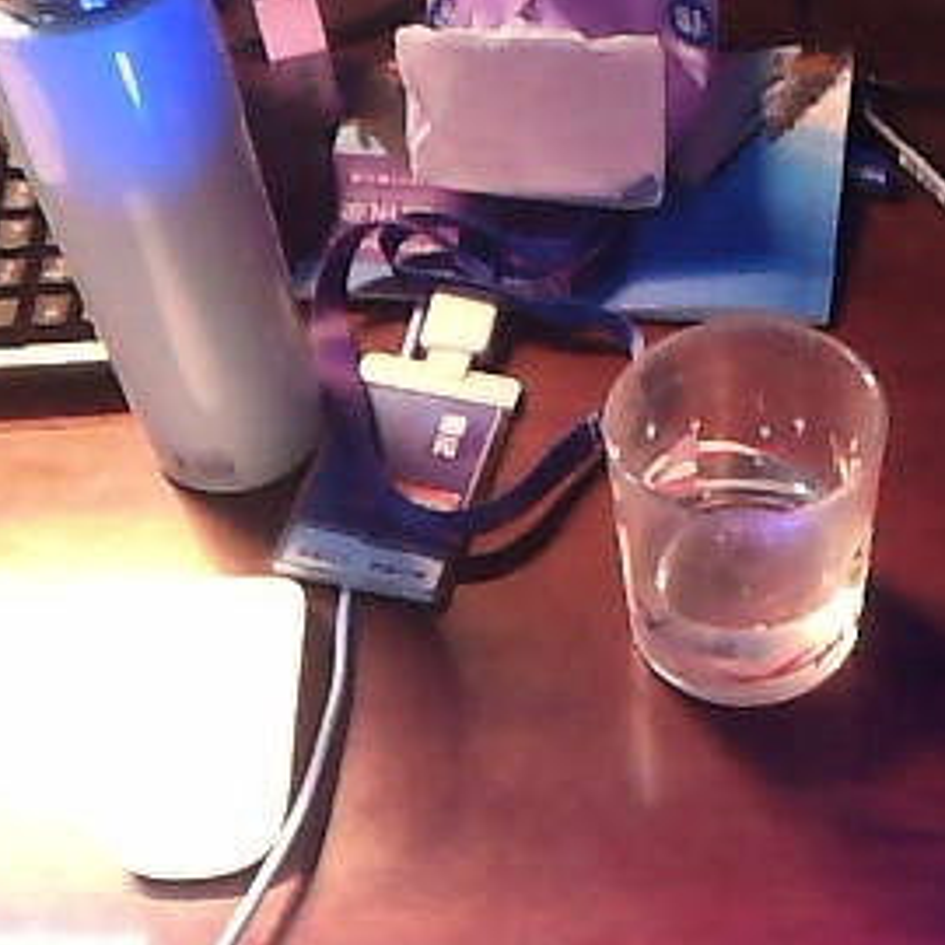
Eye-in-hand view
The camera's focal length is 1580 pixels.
Estimate the cup at x=747, y=432's real width, not how big it looks in the image.
Answer: 72 mm.
The cup at x=747, y=432 — real length?
Answer: 117 mm.
How far from the camera would you say the cup at x=747, y=432 is?
Answer: 488 mm.
